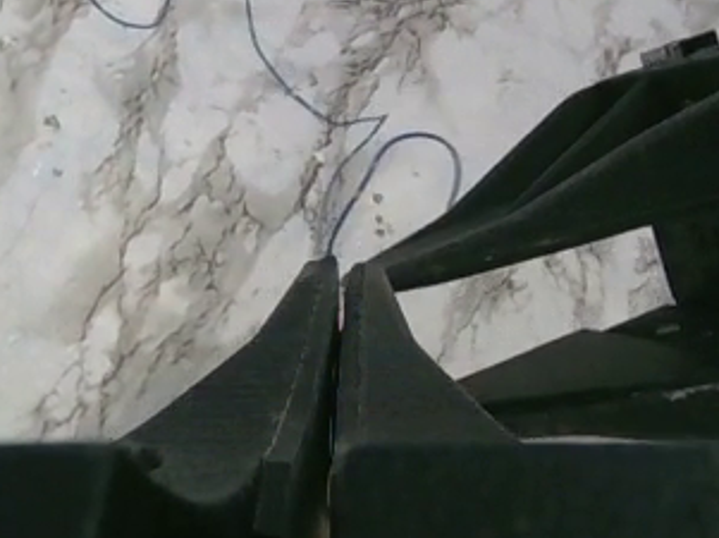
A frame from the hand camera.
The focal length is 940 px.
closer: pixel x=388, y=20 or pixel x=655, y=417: pixel x=655, y=417
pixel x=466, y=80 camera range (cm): 54.3
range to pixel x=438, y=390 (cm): 9.3
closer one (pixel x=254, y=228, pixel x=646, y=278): pixel x=254, y=228
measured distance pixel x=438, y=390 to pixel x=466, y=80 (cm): 46.9
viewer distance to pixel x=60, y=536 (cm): 3.4
